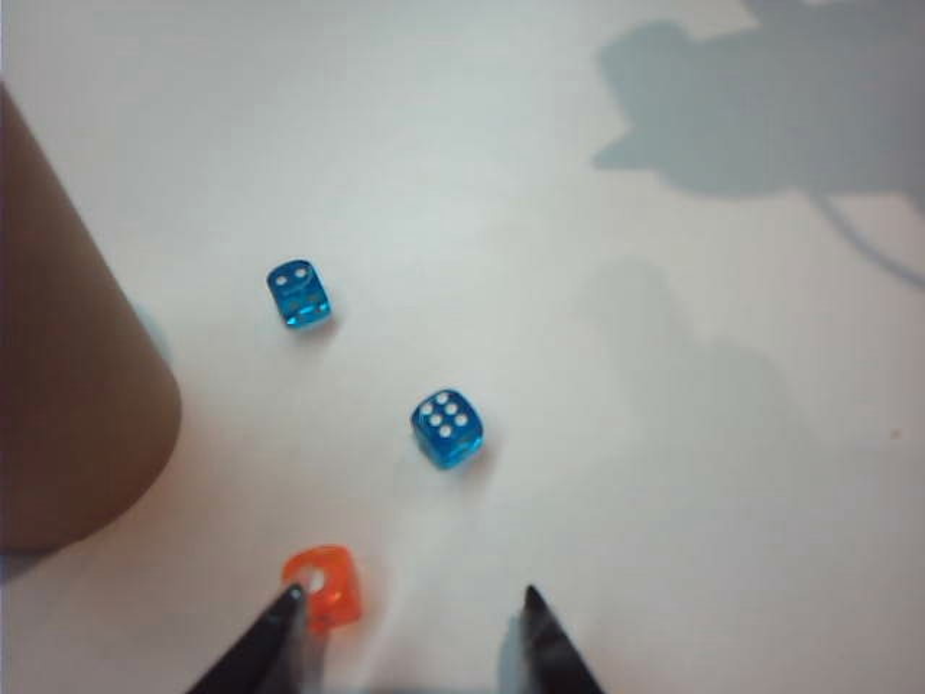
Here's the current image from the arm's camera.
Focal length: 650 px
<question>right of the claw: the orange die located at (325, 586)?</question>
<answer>nope</answer>
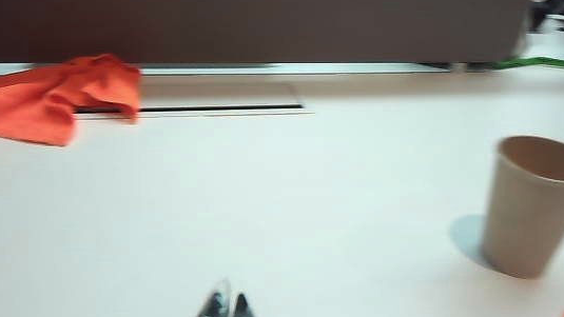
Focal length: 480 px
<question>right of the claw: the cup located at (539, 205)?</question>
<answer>yep</answer>
